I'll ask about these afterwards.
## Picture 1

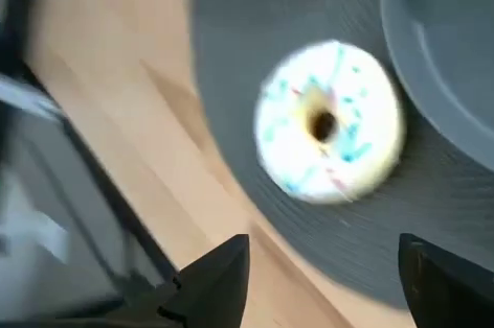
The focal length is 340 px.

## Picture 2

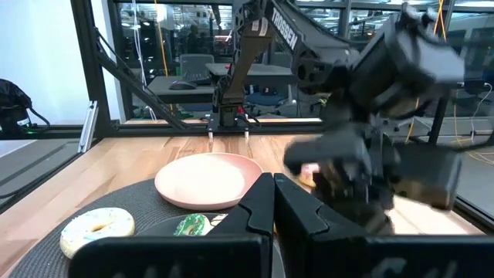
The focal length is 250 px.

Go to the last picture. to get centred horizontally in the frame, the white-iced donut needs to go right.
